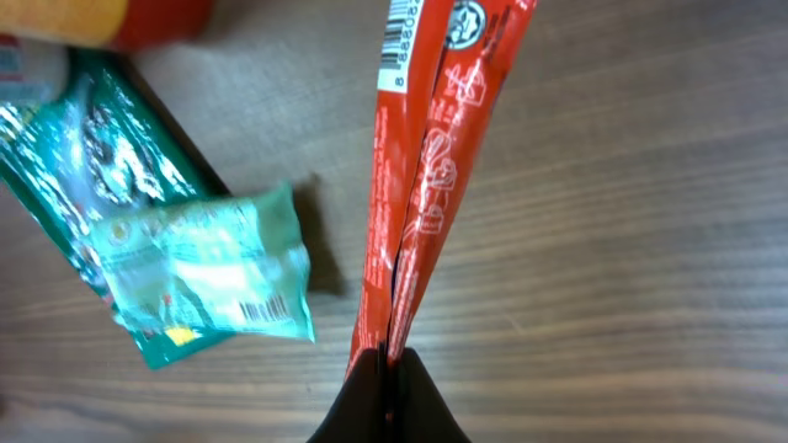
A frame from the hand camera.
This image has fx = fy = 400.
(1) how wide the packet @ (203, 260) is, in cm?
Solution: 6.9cm, roughly.
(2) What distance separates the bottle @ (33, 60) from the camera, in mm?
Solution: Estimated at 198mm.
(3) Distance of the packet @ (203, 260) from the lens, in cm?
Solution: Somewhere near 19.8cm.
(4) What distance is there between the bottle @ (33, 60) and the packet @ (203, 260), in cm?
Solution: Estimated: 13.1cm.
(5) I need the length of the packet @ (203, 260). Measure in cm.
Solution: 10.2cm, roughly.
